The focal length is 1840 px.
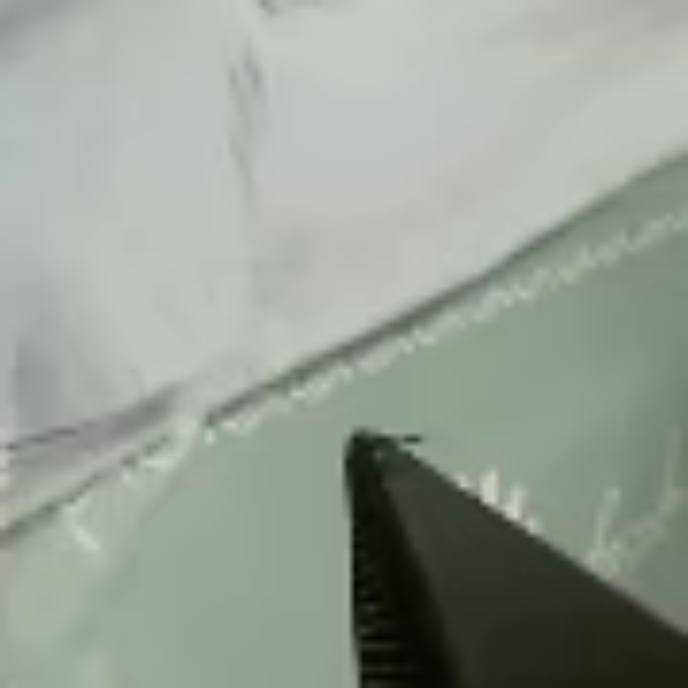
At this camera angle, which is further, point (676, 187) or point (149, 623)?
point (676, 187)

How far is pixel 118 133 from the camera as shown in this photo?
0.405 meters

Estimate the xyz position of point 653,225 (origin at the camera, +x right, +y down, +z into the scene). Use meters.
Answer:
(0.113, -0.044, 0.681)

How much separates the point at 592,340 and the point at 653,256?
0.186 feet

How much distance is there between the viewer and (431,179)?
0.534 metres

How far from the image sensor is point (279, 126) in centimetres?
46.2

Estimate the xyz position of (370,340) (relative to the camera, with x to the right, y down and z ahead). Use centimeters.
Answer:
(0.7, -0.1, 51.8)

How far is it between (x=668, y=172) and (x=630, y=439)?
0.100 m

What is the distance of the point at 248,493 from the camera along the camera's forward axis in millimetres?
474

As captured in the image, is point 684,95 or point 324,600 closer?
point 324,600

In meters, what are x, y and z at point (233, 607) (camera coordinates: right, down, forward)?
(-0.028, 0.067, 0.474)

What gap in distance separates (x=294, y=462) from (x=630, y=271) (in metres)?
0.219

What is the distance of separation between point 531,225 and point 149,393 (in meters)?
0.202

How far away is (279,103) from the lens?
461mm

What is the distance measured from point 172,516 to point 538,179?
204 mm

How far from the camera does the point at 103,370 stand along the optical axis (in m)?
0.412

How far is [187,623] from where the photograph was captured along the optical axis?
45.8 centimetres

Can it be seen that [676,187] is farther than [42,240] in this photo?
Yes

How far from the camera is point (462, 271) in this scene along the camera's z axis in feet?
1.823

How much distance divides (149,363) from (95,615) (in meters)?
0.060

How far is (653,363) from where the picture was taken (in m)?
0.693
